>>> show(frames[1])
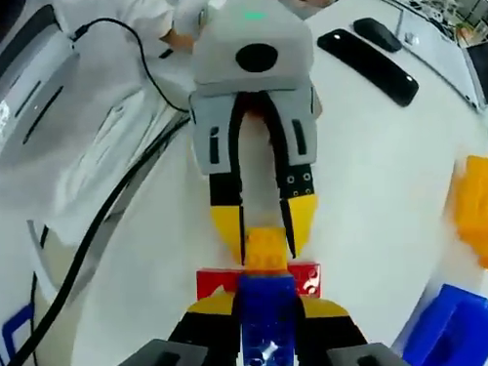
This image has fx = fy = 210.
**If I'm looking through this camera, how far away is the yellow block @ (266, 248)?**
Roughly 14.4 centimetres.

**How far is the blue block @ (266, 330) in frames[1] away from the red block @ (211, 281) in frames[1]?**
Roughly 6.6 centimetres.

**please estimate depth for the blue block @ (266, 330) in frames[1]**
Roughly 9.3 centimetres.

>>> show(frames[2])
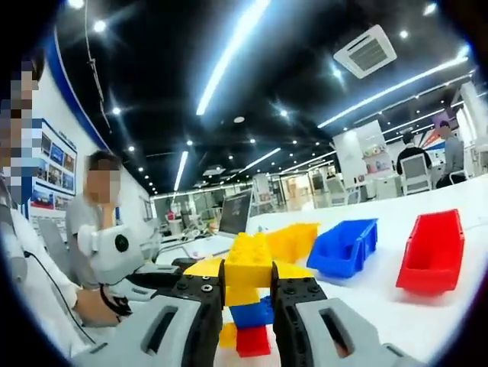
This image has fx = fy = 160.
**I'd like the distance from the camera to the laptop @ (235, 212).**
Roughly 83.9 centimetres.

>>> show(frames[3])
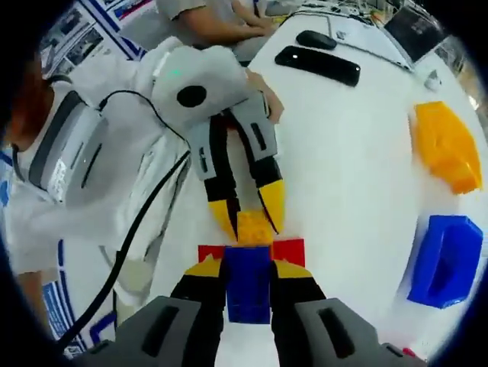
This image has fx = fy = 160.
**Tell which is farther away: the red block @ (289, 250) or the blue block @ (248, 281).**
The red block.

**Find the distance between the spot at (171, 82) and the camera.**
Roughly 8.6 centimetres.

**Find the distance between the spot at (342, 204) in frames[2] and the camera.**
Roughly 248.5 centimetres.

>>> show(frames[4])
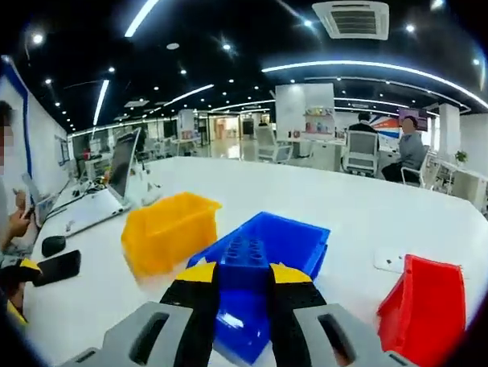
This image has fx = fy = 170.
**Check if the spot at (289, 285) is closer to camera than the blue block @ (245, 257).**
Yes.

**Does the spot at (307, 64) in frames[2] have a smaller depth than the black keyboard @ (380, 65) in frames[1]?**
No.

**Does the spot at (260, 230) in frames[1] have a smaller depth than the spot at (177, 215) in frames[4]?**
Yes.

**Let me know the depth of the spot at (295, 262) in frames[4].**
Roughly 21.1 centimetres.

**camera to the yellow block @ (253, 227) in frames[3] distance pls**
Roughly 14.8 centimetres.

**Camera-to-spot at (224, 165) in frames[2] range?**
Roughly 517.5 centimetres.

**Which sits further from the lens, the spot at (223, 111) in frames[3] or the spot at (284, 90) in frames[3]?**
The spot at (284, 90) in frames[3].

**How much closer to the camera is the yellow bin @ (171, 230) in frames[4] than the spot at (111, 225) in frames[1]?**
9.1 centimetres.

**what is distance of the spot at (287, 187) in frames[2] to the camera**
Roughly 487.3 centimetres.

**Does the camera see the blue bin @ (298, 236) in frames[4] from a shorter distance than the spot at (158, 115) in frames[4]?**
Yes.

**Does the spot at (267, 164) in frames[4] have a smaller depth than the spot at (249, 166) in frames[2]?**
Yes.

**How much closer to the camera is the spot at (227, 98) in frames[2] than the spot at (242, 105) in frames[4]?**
231.2 centimetres.

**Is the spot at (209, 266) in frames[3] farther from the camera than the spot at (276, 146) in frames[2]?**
No.

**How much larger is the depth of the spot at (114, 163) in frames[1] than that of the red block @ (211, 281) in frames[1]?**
Roughly 17.1 centimetres.

